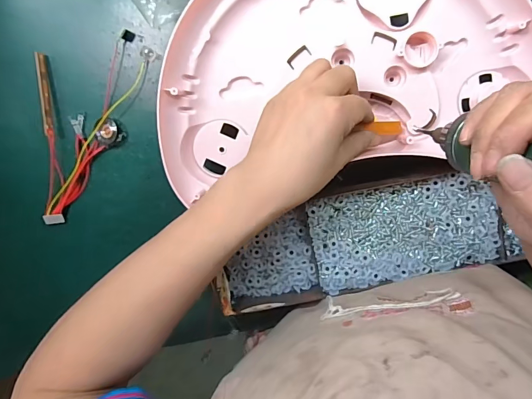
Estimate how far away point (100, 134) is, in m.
0.37
